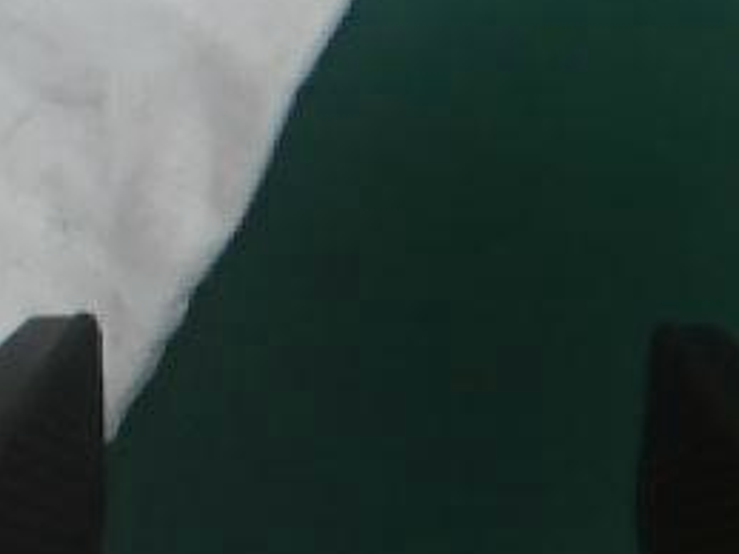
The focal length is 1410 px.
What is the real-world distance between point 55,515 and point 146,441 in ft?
0.213

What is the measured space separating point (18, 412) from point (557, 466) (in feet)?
0.258

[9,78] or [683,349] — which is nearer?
[683,349]

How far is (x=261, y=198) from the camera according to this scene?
0.159 meters

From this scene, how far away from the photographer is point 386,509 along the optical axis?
0.561ft

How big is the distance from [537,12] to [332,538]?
0.069m

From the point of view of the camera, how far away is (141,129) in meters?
0.158

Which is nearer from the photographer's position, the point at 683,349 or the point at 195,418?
the point at 683,349

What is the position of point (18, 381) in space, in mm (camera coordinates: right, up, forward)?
(-26, -7, 106)

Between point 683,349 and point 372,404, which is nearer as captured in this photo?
point 683,349

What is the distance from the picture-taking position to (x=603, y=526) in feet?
0.544

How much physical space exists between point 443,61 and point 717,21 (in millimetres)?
28

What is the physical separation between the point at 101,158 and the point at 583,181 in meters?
0.054

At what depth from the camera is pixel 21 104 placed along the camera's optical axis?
159 mm

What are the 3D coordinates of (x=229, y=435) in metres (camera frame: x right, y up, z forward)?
(-0.017, -0.018, 0.171)

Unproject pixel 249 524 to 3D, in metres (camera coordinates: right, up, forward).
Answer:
(-0.014, -0.029, 0.176)

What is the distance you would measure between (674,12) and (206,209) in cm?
5.6

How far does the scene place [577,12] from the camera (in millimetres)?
143

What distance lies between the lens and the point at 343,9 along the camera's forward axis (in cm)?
14.8

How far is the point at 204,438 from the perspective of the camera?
0.566ft

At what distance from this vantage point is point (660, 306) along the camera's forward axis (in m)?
0.154
